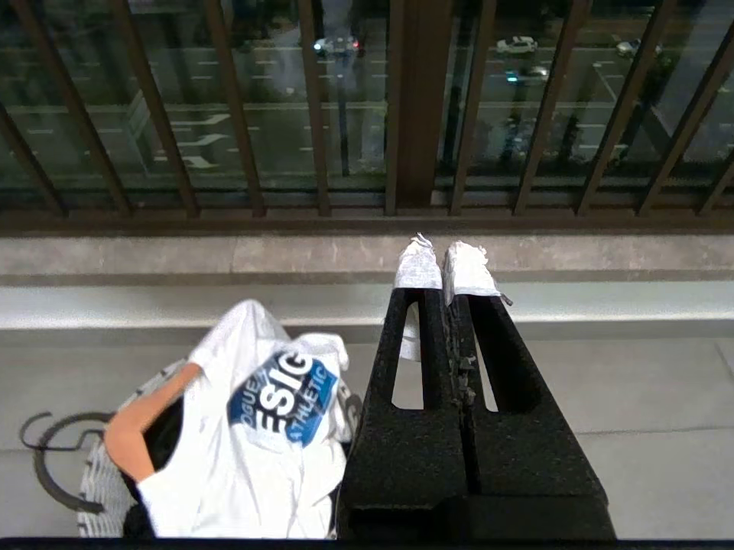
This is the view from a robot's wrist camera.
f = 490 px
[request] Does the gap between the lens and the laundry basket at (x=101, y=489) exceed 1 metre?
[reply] No
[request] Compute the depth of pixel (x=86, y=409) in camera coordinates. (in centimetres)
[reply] 108.7 centimetres
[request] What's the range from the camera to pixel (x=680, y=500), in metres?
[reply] 0.901 metres
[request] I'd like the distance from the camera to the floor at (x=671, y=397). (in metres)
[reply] 1.030 metres
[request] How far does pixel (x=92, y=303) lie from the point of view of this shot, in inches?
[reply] 42.5 inches
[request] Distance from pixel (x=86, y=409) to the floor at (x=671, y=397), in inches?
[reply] 49.1 inches
